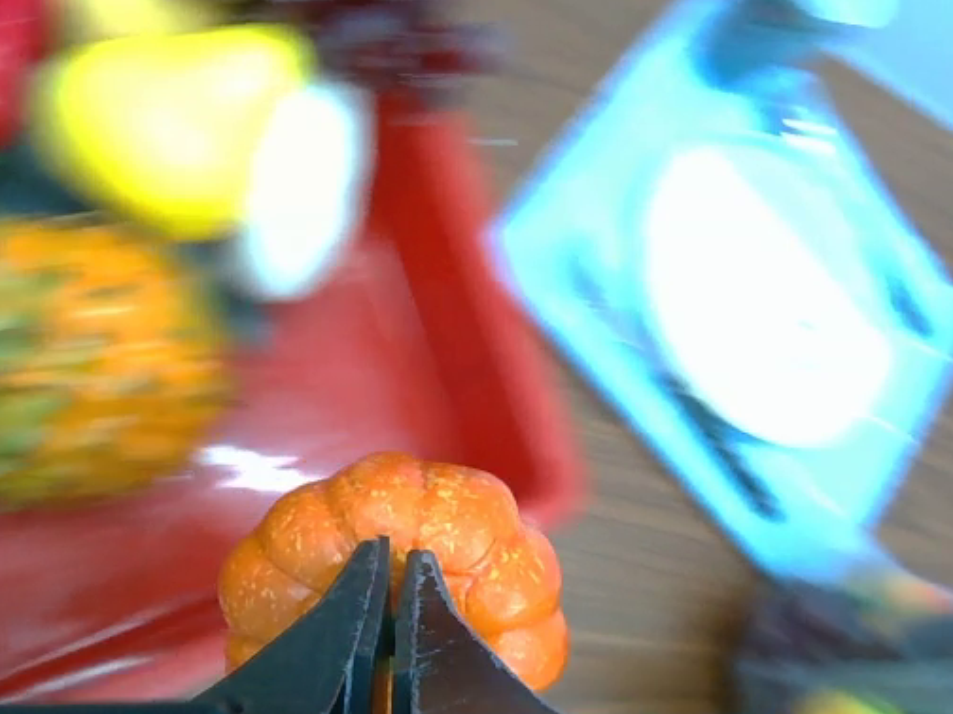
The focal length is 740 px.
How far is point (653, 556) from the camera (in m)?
0.421
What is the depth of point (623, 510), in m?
0.416
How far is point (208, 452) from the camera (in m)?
0.324
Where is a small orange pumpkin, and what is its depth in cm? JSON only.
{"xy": [454, 512], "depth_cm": 15.4}
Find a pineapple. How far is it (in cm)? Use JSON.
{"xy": [59, 346], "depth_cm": 20.9}
